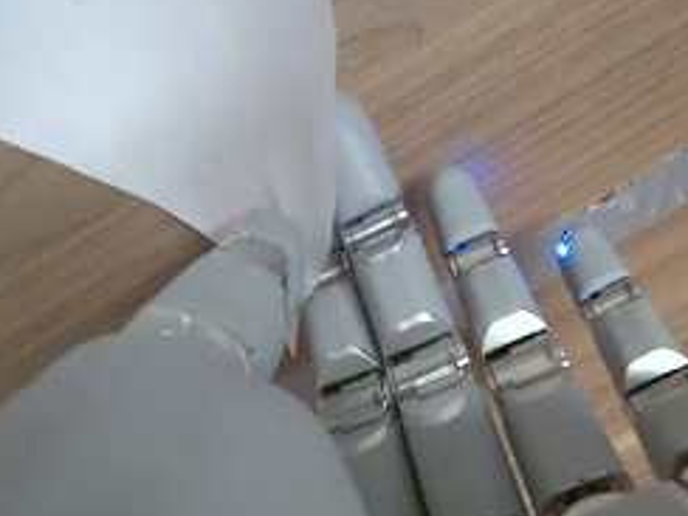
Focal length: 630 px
Say the depth of the spot at pixel (576, 91).
Answer: 19.6 centimetres
Let me know the depth of the spot at pixel (508, 379).
Answer: 11.5 centimetres
Measure the straight-line distance from the spot at pixel (184, 181) to the spot at pixel (384, 133).
Answer: 5.8 centimetres
